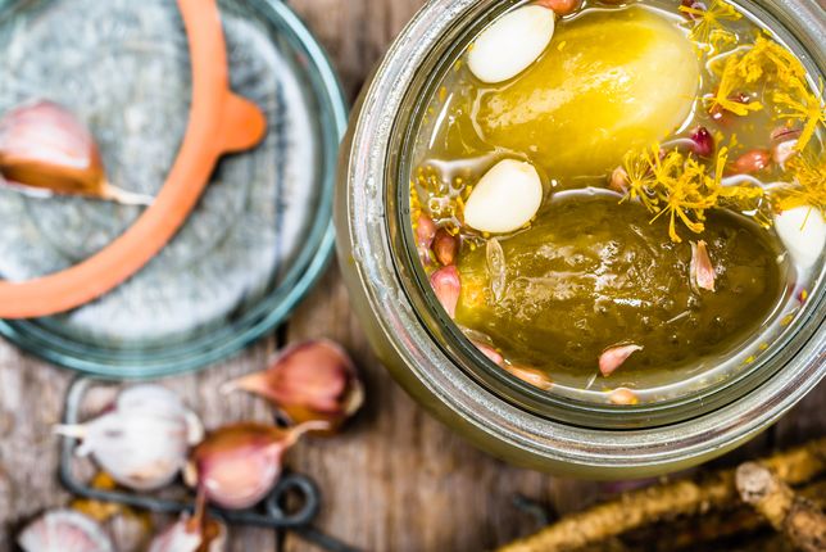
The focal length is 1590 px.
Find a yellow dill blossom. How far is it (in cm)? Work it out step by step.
Pixel: (681, 186)
Edges: (629, 176), (759, 195)
Size in the image = √((759 - 629)² + (195 - 176)²) = 131 px
Real size ≈ 2.8 cm
Depth = focal length · real size / size in the image = 1590 · 2.8 / 131 = 34.0 cm
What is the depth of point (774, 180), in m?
0.344
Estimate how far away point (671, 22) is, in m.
0.349
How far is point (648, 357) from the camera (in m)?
0.344
